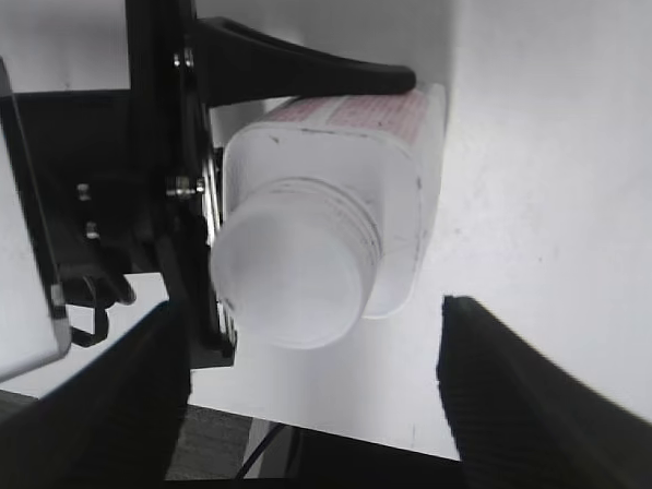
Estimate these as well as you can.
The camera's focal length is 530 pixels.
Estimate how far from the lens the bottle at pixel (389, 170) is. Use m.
0.133 m, roughly.
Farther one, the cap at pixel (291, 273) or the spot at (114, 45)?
The spot at (114, 45).
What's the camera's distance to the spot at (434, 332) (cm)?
It's about 27.2 cm away.
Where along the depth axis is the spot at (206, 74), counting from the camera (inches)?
Its depth is about 6.2 in.
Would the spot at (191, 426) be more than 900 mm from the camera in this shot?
Yes.
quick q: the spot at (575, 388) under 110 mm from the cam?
Yes.
